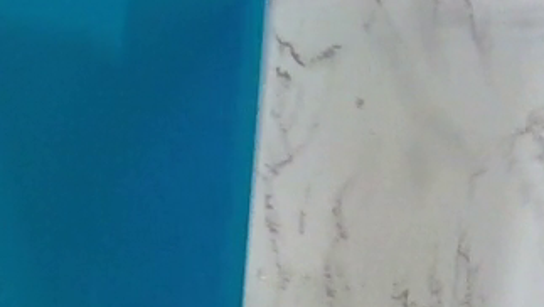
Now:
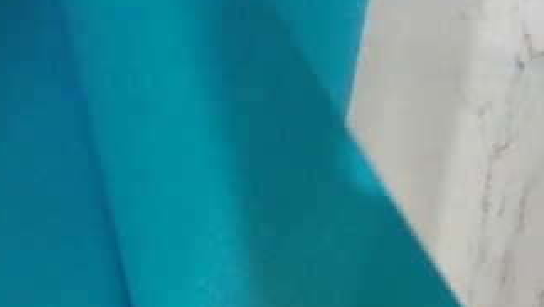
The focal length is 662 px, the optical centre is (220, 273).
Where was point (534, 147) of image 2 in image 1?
[339, 153]
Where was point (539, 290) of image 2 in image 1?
[397, 292]
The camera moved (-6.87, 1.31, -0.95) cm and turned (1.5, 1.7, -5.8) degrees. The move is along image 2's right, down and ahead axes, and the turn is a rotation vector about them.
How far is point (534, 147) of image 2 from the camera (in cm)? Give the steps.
In image 1: (339, 153)
Lens distortion: small
Corrected for the turn = (339, 153) rotated by (-1.5, -1.7, 5.8) degrees = (329, 183)
Shift in x = 329 - 534 = -205 px
Pixels from centre = 329 - 220 = 109 px
Depth = (focal length * move right - pixels from centre * move ahead) / shift = (662 * (-6.87) - 109 * (-0.95)) / (-205) = (-4547.94 - (-103.55)) / (-205) = -4444.39 / (-205) = 21.7 cm
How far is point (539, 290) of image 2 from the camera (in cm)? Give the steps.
In image 1: (397, 292)
Lens distortion: small
Corrected for the turn = (397, 292) rotated by (-1.5, -1.7, 5.8) degrees = (373, 326)
Shift in x = 373 - 539 = -166 px
Pixels from centre = 373 - 220 = 153 px
Depth = (focal length * move right - pixels from centre * move ahead) / shift = (662 * (-6.87) - 153 * (-0.95)) / (-166) = (-4547.94 - (-145.35)) / (-166) = -4402.59 / (-166) = 26.5 cm
